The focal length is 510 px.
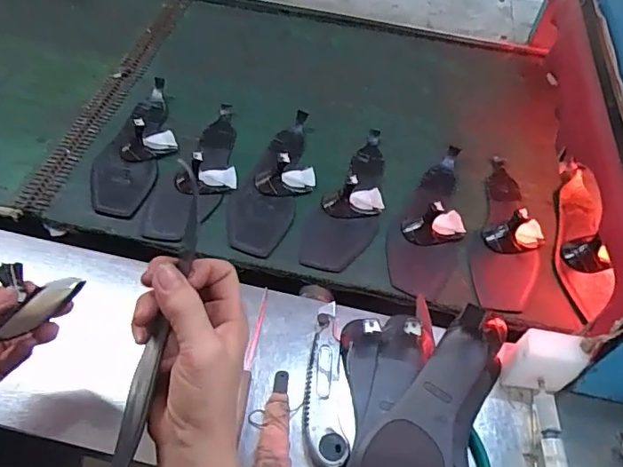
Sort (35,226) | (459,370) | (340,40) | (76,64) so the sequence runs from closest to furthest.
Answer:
(459,370), (35,226), (76,64), (340,40)

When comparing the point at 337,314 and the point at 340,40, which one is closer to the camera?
the point at 337,314

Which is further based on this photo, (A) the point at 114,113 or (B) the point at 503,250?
(A) the point at 114,113

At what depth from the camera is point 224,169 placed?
0.685 m

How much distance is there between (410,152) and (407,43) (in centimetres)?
30.4

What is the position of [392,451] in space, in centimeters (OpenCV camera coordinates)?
(7.1, 19.0, 44.2)

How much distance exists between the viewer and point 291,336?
1.723 ft

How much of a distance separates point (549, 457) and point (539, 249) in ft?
0.871

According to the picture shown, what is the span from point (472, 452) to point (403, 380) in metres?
0.086

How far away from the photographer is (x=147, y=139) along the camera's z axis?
2.335 ft

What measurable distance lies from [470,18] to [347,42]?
0.802 feet

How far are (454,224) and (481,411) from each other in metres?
0.237

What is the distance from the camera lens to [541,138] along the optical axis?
0.741 meters

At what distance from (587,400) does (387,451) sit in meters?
0.218

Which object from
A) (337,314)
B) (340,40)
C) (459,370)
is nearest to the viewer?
(459,370)

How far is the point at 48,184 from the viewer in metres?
0.671

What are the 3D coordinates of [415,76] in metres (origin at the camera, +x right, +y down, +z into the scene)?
(0.181, -0.273, 0.882)

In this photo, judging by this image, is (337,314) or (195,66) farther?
(195,66)

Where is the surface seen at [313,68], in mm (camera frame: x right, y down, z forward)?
(3, -274, 844)

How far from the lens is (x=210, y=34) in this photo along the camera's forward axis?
0.927 metres

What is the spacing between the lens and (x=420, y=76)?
2.890ft

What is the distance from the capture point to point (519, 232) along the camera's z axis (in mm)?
626

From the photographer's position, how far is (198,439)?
300 mm
